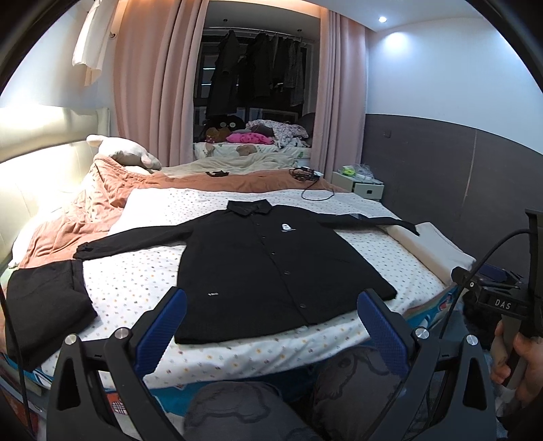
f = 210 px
> Please tell me the depth of the bed at <136, 282> as seen from the camera. Give it in cm. Number only.
40.4
> How far is the folded beige blanket at <438, 251> located from the black button-up shirt at <272, 268>? Give it in cm. Number only.
54.1
> Estimate the camera's range to the black button-up shirt at <272, 268>. Give it in cm. Number only.
49.2
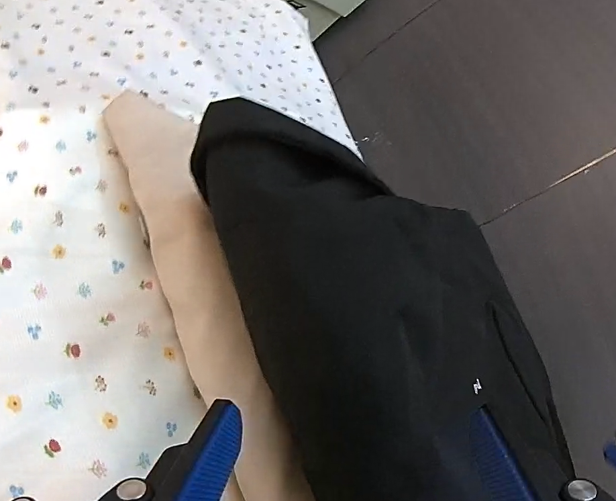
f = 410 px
> Please tell me the depth of the beige garment at <175, 222> as seen from the camera. Give it in cm. Number only.
17.8
> How far is the beige garment at <175, 222> located from the spot at <62, 197>? Give it in cm. Number only.
5.9
> Estimate the camera's range to the spot at <62, 197>. Give it in cm. Number only.
16.8
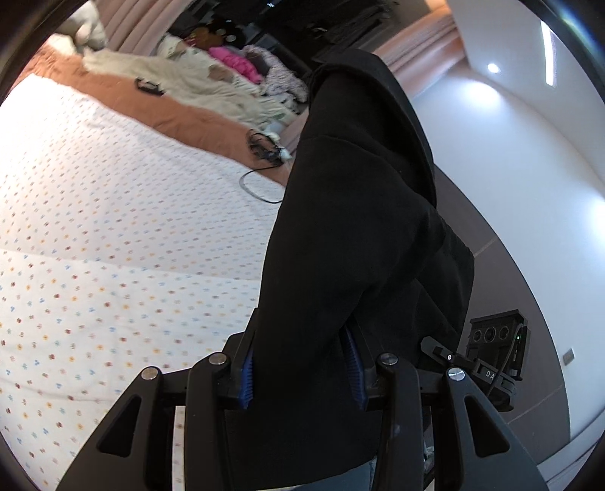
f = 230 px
> Please tell me the depth of the spot at <363, 250> as seen from the camera. Give it in cm. Number only.
10.0
> How far is the spot at <211, 93> located from the large black garment at <359, 211>? Give it in cm. Number only.
112.8
> Estimate the camera's range to the spot at <211, 93>. Give it in cm. Number only.
83.1
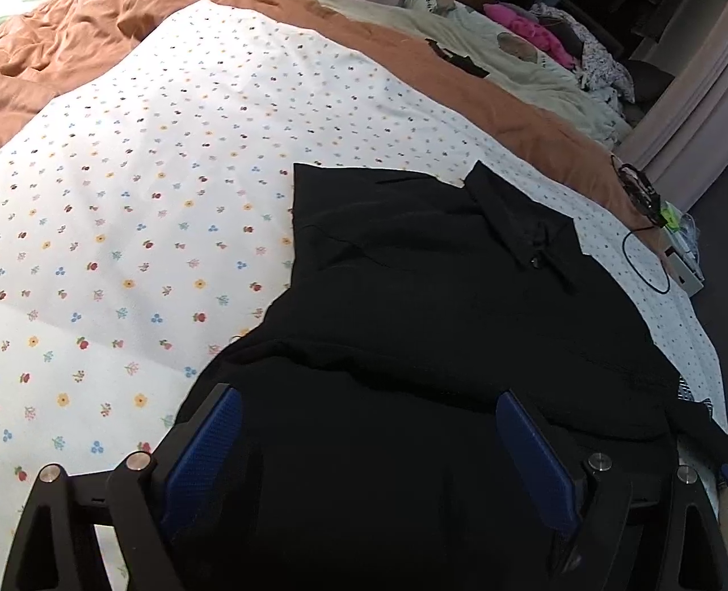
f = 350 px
> Please tell me the depth of the spot at <218, 433> as seen from the camera. Give it in cm. Number only.
9.3
> How far is the black shirt at <459, 307> located from the spot at <164, 328>? Give it in cm. Number only.
18.7
> Estimate the camera's range to the black shirt at <459, 307>. Give it in cm. Number only.
23.1
